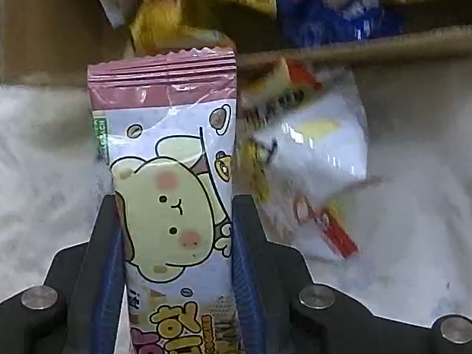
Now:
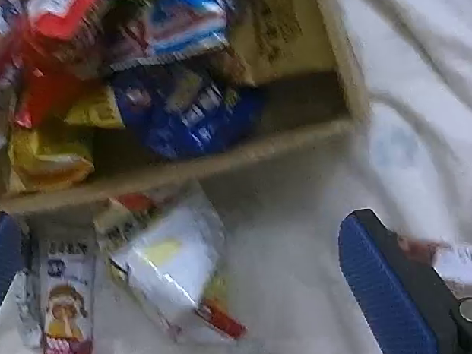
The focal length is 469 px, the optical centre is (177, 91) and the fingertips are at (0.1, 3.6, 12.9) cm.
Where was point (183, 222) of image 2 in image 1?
[338, 107]
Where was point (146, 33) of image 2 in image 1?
out of view
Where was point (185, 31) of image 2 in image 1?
out of view
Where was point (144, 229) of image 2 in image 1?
[294, 109]
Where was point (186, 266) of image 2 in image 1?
[347, 143]
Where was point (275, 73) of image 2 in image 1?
out of view
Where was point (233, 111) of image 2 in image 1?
[384, 19]
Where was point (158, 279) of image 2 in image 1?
[314, 155]
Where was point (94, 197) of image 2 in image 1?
[259, 58]
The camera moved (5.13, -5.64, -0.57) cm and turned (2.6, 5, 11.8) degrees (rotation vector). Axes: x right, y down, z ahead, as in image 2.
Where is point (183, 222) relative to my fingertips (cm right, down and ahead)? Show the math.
Match in image 1: (338, 107)
Lens distortion: small
With the camera's turn undone = (338, 107) rotated by (-2.6, -5, -11.8) degrees = (296, 99)
Shift in y = 99 - 222 = -123 px
Pixels from centre = 99 - 91 = 8 px
Depth = (focal length * move down - pixels from centre * move ahead) / shift = (469 * (-5.64) - 8 * (-0.57)) / (-123) = (-2645.16 - (-4.56)) / (-123) = -2640.6 / (-123) = 21.5 cm
Right of the camera ~ 0.3 cm
Down from the camera ~ 6.2 cm
From the fingertips = (right, down, depth) - fingertips = (0.3, 6.2, 21.5) - (0.1, 3.6, 12.9) = (0.2, 2.6, 8.6) cm
Between the fingers? no
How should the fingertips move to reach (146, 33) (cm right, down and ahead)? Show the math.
Match in image 1: out of view, so can't triangulate
Depth ~ 21.7 cm
Right of the camera = (x - centre x) * depth / focal length = (146 - 177) * 21.7 / 469 = -1.4 cm
Down from the camera = (y - centre y) * depth / focal length = (33 - 91) * 21.7 / 469 = -2.7 cm
From the fingertips = (right, down, depth) - fingertips = (-1.4, -2.7, 21.7) - (0.1, 3.6, 12.9) = (-1.5, -6.3, 8.8) cm
Between the fingers? no
